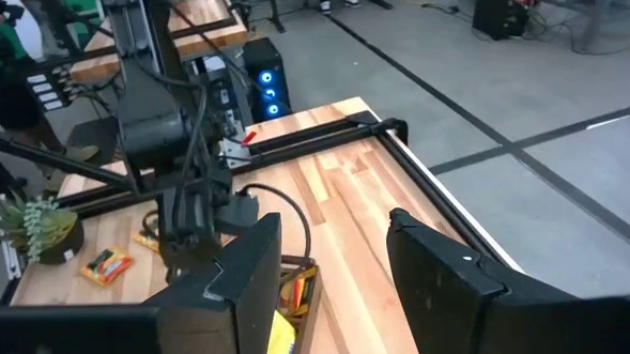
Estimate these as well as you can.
The scene depth at the spot at pixel (497, 212) is 170 cm.
The scene depth at the spot at pixel (551, 220) is 162 cm.
The scene depth at the spot at pixel (504, 68) is 282 cm.
The scene depth at the spot at pixel (454, 280) is 7 cm.
The scene depth at the spot at pixel (600, 103) is 229 cm.
The scene depth at the spot at pixel (31, 36) is 149 cm.
